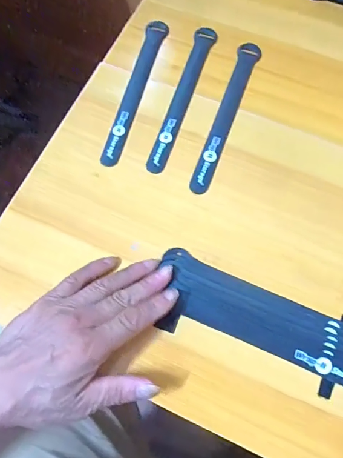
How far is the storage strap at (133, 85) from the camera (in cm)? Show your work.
Edges: (160, 21), (109, 167)
Real size ≈ 17.1 cm
Apparent size = √((160 - 109)² + (167 - 21)²) = 155 px
Focal length ≈ 360 px
Depth = focal length × real size / apparent size = 360 × 17.1 / 155 = 39.7 cm
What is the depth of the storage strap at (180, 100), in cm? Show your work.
Edges: (209, 28), (150, 173)
Real size ≈ 17.1 cm
Apparent size = √((209 - 150)² + (173 - 28)²) = 157 px
Depth = focal length × real size / apparent size = 360 × 17.1 / 157 = 39.2 cm
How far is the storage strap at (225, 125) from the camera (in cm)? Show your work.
Edges: (252, 43), (198, 194)
Real size ≈ 17.1 cm
Apparent size = √((252 - 198)² + (194 - 43)²) = 160 px
Depth = focal length × real size / apparent size = 360 × 17.1 / 160 = 38.5 cm
